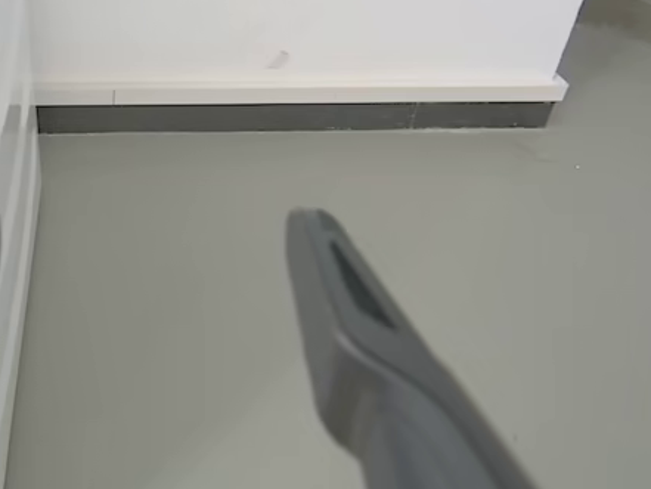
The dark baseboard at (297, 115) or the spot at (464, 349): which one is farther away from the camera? dark baseboard at (297, 115)
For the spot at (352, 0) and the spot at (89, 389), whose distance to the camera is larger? spot at (352, 0)
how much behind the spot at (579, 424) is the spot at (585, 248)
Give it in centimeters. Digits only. 18.3
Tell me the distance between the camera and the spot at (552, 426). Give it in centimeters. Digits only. 71.5
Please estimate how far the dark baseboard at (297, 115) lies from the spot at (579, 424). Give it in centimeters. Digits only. 48.3
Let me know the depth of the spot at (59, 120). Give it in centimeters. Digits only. 91.5
